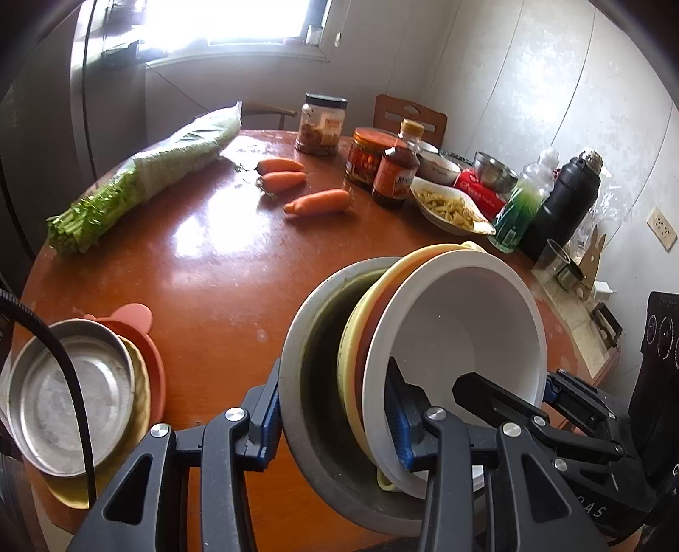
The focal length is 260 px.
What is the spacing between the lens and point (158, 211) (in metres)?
0.303

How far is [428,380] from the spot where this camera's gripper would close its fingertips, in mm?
53

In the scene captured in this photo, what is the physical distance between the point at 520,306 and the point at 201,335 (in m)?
0.240

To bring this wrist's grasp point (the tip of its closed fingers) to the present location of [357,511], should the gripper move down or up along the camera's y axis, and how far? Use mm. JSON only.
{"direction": "down", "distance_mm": 45}

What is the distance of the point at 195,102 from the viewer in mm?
871

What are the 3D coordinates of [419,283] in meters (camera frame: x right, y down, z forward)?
(0.030, -0.005, 0.091)

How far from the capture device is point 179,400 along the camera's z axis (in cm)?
16.9

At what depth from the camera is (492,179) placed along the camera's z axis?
1.453ft

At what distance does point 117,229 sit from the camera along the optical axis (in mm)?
263

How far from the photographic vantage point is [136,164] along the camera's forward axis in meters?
0.245

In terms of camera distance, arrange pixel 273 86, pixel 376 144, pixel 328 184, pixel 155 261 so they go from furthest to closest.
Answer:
pixel 273 86 > pixel 328 184 > pixel 376 144 > pixel 155 261

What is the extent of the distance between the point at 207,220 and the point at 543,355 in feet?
1.231

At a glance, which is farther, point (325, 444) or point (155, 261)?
point (155, 261)

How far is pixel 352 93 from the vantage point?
1.081m

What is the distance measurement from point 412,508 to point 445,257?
0.346 feet

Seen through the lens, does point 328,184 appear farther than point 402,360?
Yes

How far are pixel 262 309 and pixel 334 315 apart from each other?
0.148 m

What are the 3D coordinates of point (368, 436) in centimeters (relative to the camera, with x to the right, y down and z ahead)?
(1.1, 4.7, 7.8)

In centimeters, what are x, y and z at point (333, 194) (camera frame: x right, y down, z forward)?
(-0.5, -14.6, 35.3)

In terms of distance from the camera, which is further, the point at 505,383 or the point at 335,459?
the point at 505,383

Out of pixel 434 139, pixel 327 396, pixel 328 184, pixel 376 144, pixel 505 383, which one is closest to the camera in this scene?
pixel 327 396

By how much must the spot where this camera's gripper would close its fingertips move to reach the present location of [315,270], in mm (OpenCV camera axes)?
(-23, -64, 161)

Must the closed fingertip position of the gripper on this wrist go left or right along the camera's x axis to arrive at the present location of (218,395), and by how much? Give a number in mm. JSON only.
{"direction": "left", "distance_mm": 94}

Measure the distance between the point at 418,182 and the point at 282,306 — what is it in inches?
15.27

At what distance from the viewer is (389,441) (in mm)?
79

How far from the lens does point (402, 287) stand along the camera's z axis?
0.088 metres

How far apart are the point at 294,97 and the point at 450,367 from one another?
4.648 feet
